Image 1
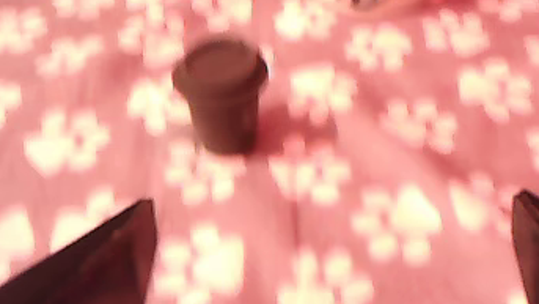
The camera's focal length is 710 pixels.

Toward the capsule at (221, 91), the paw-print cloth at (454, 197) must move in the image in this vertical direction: up.
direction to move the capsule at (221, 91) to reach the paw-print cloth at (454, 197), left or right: right
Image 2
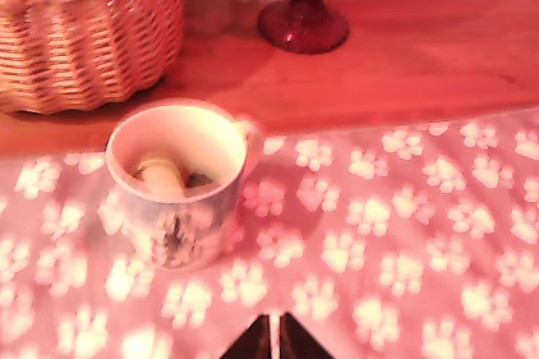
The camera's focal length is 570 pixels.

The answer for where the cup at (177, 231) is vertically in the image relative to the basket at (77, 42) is down.
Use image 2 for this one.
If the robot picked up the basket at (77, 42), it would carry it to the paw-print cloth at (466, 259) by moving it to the right in the frame.
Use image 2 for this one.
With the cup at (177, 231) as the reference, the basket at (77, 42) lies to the left in the picture.
